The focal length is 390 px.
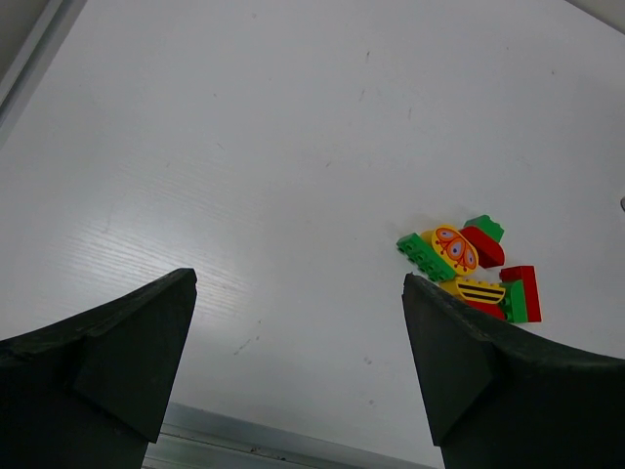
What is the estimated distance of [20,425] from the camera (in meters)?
0.063

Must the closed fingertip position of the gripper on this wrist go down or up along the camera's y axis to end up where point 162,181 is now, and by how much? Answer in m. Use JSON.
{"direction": "up", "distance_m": 0.071}

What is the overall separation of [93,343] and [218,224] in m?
0.300

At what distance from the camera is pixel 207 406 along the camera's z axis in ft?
1.125

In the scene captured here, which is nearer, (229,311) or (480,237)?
(229,311)

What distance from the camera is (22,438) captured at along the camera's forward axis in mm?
65

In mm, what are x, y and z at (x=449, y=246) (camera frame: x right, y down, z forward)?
(146, 9, 408)

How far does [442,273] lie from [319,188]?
158 millimetres

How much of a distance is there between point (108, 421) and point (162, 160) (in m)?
0.323

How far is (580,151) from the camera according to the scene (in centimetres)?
53.5

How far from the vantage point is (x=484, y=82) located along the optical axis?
1.677 ft

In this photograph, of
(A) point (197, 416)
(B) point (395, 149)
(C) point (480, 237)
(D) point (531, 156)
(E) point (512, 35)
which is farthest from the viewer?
(E) point (512, 35)

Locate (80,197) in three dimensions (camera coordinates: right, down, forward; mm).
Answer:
(-211, -37, 347)

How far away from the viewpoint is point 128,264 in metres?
0.347

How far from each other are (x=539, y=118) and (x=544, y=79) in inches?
2.67

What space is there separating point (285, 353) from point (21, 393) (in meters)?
0.320

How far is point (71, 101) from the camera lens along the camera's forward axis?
14.19 inches

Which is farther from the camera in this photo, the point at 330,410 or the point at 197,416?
the point at 330,410

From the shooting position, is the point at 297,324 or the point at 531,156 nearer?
the point at 297,324

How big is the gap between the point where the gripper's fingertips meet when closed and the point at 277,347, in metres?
0.239

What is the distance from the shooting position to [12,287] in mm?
320

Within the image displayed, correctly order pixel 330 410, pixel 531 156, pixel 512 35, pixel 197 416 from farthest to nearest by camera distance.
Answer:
1. pixel 512 35
2. pixel 531 156
3. pixel 330 410
4. pixel 197 416

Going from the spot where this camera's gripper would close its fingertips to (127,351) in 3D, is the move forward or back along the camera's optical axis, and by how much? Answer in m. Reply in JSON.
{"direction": "back", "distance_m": 0.052}

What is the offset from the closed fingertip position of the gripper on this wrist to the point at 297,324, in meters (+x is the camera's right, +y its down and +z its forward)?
(-0.009, 0.069, 0.229)

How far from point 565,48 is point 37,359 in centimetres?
73.0

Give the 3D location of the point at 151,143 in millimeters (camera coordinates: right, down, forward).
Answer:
(-157, -93, 373)

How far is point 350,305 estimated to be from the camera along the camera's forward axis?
1.303ft
